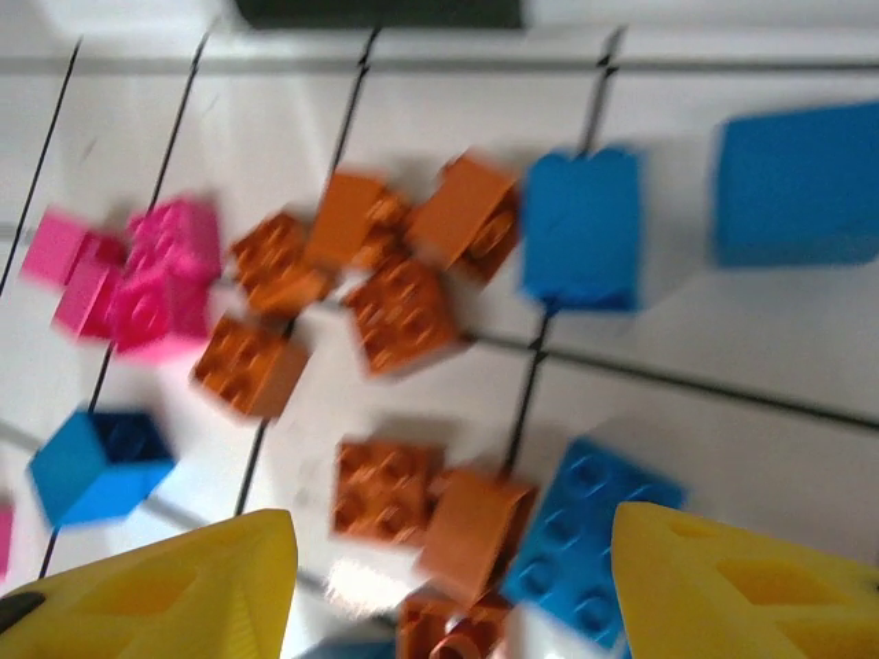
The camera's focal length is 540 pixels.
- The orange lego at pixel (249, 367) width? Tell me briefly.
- Approximately 3.5 cm.
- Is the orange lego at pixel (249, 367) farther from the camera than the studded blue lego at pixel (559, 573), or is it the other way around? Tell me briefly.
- The orange lego, it's more distant.
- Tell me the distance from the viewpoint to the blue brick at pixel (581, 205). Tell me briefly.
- About 14.6 cm.
